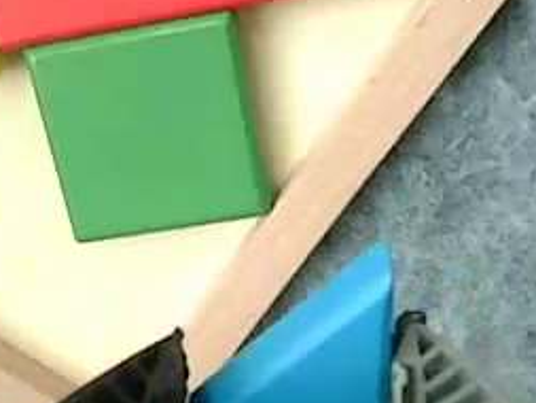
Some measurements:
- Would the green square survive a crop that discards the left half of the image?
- No
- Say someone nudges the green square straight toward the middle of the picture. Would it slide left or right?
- Right
